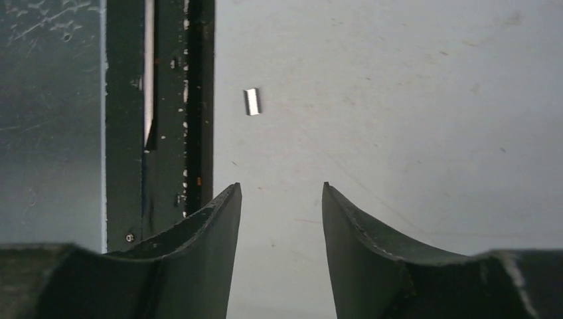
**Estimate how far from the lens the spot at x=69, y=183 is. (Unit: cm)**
Approximately 37.7 cm.

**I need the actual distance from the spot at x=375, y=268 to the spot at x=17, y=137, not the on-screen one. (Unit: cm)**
The distance is about 53.6 cm.

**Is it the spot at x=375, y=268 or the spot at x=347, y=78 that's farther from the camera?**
The farther one is the spot at x=347, y=78.

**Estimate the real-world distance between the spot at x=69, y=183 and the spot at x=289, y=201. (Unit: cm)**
That's roughly 30.6 cm.

